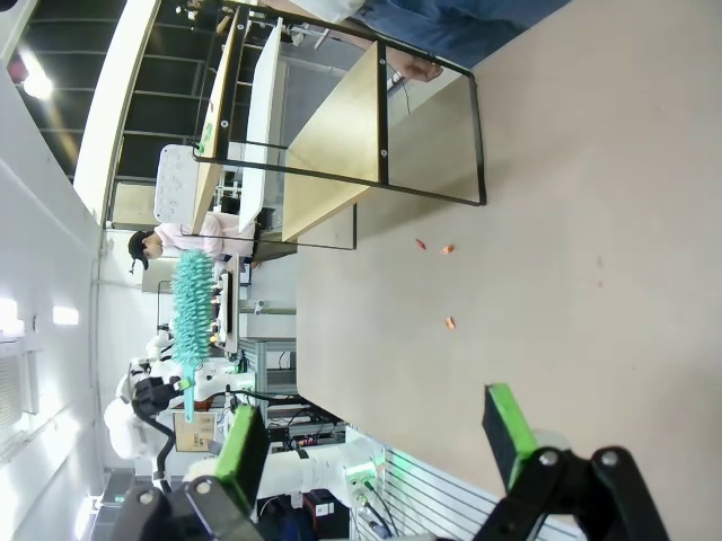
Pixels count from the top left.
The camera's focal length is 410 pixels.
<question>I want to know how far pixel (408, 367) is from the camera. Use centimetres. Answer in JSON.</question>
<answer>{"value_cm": 66.1}</answer>
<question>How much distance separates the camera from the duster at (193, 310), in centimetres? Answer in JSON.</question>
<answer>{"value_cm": 87.8}</answer>
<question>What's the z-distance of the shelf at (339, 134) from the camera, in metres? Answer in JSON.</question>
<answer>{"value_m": 0.546}</answer>
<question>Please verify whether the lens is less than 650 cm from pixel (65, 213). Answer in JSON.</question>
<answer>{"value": true}</answer>
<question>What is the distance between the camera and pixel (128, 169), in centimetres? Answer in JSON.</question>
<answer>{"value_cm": 485.2}</answer>
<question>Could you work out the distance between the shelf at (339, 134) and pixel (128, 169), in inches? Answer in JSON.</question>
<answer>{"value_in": 217.3}</answer>
